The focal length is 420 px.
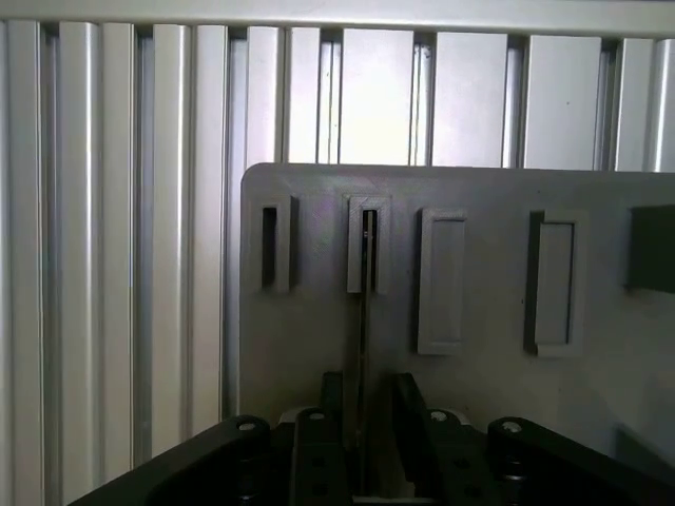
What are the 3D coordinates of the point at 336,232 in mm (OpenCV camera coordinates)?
(0, -10, 171)

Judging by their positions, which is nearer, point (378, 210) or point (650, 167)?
point (378, 210)

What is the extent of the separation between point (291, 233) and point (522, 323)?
102mm

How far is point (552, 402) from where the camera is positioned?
17.4cm

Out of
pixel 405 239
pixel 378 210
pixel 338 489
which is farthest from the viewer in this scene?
pixel 405 239

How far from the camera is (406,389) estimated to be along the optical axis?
13.3 centimetres

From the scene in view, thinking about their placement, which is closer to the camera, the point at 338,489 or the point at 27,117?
the point at 338,489

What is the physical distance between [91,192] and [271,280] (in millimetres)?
95

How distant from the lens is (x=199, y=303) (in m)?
0.182

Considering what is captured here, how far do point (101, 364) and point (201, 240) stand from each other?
0.235 feet

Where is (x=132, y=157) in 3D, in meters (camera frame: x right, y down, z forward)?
(-0.089, -0.044, 0.179)

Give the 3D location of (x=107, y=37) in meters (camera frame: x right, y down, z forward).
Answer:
(-0.098, -0.094, 0.175)

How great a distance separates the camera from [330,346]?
0.174 m

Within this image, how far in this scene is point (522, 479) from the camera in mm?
95

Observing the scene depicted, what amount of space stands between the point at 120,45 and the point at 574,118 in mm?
196

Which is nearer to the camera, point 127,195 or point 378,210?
point 378,210

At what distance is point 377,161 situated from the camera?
0.581ft

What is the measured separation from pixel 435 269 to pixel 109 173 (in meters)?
0.145

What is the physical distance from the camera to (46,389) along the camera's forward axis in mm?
184

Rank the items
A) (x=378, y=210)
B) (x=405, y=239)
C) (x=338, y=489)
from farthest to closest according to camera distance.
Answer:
(x=405, y=239) > (x=378, y=210) > (x=338, y=489)

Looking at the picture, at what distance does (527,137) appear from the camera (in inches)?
6.95

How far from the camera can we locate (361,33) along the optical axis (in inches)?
6.87

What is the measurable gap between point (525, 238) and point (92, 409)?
0.664 ft
